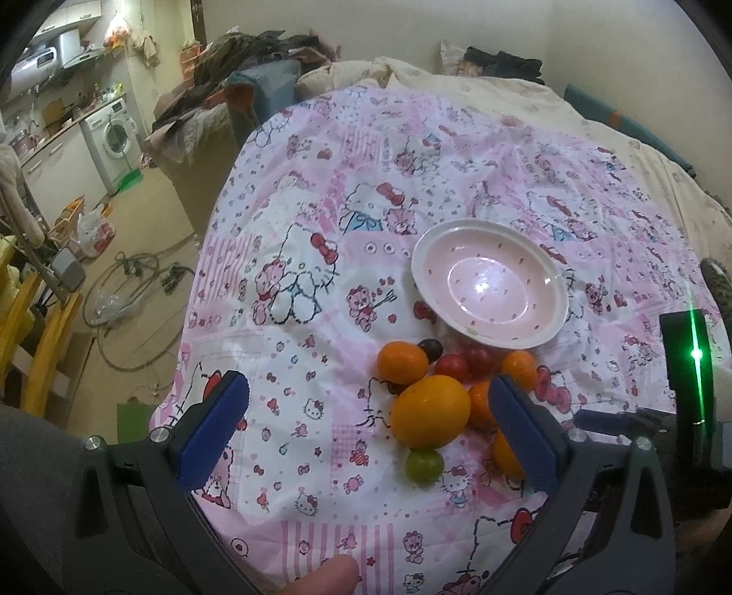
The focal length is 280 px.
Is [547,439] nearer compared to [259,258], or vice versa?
[547,439]

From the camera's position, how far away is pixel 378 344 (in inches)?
10.36

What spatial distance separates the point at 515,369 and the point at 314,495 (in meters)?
0.20

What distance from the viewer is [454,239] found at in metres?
0.36

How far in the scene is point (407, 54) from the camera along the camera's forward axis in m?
1.13

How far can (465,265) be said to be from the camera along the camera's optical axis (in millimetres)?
342

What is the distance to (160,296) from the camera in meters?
0.92

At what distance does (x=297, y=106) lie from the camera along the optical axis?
467 mm

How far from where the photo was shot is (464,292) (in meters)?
0.32

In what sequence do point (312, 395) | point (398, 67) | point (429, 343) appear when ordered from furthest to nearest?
point (398, 67) → point (429, 343) → point (312, 395)

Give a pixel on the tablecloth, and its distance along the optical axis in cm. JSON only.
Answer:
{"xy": [292, 321], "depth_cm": 25.7}

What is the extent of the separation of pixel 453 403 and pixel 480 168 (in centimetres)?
44.8

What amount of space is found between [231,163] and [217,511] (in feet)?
2.50

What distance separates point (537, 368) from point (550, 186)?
404 mm

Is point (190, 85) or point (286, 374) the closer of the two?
point (286, 374)

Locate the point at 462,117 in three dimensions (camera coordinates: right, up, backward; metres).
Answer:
(0.272, 0.505, -0.665)

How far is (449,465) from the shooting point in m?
0.19

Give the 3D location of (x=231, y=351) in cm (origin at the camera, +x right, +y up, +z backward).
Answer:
(-13.0, -5.6, -24.4)
